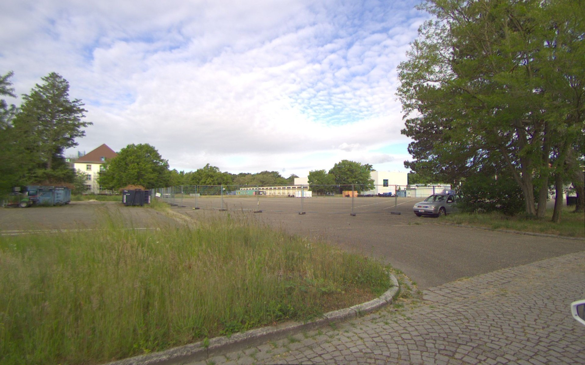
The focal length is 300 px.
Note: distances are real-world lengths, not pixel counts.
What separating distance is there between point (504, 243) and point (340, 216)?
9.55 m

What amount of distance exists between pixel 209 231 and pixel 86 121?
88743mm

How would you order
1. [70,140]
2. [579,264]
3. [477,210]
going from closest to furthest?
[579,264], [477,210], [70,140]

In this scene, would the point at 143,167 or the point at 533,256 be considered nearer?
the point at 533,256

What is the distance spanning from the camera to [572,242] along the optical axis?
931 centimetres

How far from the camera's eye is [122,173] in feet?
224

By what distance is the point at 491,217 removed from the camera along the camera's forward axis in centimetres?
1437

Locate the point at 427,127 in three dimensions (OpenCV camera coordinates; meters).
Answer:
(10.05, -4.16, 22.66)

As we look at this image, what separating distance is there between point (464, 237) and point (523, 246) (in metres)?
1.72

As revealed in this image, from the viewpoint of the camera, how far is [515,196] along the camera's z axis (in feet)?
51.8

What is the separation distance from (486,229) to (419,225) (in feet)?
8.57

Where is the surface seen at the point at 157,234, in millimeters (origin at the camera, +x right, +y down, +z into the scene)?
(-2622, 920, 5745)

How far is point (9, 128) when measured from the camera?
22.7 m

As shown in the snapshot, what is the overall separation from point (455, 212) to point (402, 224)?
4584 mm

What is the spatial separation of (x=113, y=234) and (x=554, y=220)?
17.3 meters

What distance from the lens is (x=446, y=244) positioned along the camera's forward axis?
28.7 feet

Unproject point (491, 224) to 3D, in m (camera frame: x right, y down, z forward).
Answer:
(8.43, 1.66, 12.86)

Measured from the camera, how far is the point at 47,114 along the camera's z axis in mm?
72261

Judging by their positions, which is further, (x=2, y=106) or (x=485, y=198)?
(x=2, y=106)

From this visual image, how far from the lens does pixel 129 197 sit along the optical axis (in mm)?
29152

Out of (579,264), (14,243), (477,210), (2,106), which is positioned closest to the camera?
(14,243)

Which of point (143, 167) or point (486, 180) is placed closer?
point (486, 180)

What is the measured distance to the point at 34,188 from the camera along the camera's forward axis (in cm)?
2561
